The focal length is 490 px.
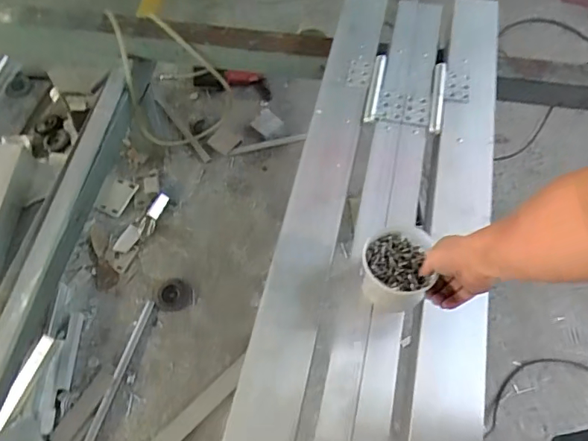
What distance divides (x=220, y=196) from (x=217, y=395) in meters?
0.639

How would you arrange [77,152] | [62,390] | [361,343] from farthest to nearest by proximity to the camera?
[62,390]
[77,152]
[361,343]

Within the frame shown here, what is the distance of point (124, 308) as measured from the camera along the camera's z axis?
1417 millimetres

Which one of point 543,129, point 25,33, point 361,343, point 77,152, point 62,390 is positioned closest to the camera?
point 361,343

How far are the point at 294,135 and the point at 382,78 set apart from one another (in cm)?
69.5

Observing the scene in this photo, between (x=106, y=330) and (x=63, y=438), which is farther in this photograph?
(x=106, y=330)

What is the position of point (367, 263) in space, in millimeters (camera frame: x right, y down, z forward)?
(115, 68, 786)

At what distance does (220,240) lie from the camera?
1532 mm

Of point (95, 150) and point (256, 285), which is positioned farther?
point (256, 285)

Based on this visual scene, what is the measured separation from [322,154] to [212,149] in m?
0.798

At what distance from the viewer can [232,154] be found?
5.494 ft

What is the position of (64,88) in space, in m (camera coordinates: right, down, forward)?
(-0.828, -0.477, 1.758)

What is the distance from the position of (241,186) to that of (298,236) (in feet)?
2.554

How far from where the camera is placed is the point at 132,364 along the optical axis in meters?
1.308

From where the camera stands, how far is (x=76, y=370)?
1.308m

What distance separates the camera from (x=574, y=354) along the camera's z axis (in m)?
1.353

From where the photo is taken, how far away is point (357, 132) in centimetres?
105.9

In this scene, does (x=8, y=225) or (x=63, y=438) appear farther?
(x=8, y=225)

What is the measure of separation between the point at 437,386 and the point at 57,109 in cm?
148.0

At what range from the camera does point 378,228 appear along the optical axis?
0.995 meters

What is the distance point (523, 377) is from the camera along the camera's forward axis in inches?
51.32

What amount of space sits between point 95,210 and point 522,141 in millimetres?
1476

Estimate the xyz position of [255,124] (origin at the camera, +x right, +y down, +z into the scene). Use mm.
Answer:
(-136, -340, 1755)
